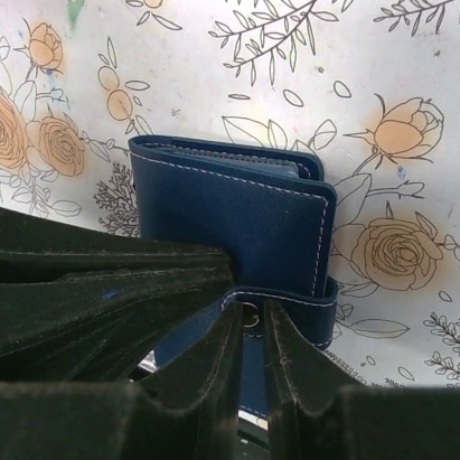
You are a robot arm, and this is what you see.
1. By how much should the gripper move forward to bring its tips level with the wallet? In centimetres, please.
about 1.8 cm
2. hand lined up w/ the wallet to within 1.8 cm? (Y/N)
N
